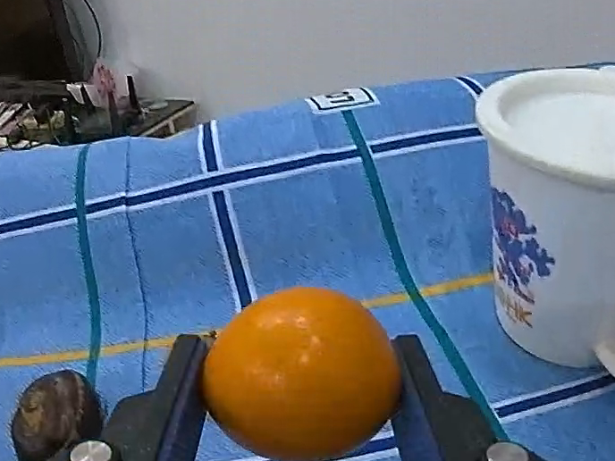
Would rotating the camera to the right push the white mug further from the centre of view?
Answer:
no
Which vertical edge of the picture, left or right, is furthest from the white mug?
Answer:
left
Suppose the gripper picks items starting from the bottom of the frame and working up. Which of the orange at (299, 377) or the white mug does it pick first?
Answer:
the orange
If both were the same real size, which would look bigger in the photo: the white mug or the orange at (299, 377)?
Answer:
the orange
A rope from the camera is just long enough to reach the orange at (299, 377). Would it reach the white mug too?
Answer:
no
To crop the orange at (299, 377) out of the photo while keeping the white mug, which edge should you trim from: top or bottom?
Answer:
bottom
